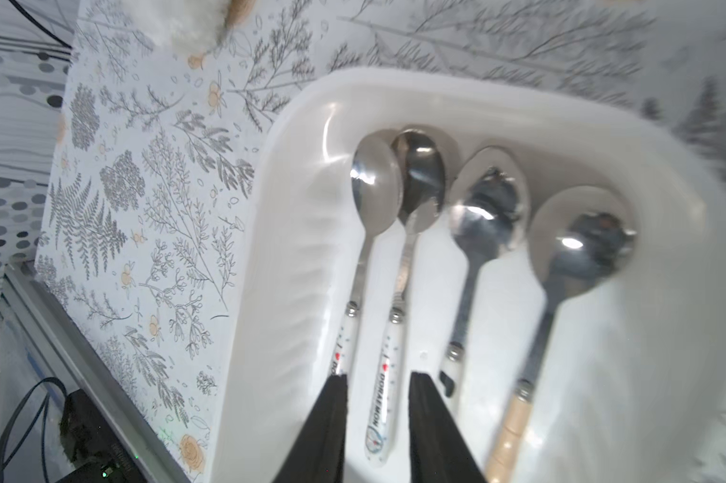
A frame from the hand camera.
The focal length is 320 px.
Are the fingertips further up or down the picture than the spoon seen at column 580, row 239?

down

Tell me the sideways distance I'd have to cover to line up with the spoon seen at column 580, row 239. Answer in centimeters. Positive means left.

-7.8

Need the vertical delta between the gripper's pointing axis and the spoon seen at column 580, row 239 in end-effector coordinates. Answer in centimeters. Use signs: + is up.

+2.2

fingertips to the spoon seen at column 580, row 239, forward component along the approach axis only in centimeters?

4.5

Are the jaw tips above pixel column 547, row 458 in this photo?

yes

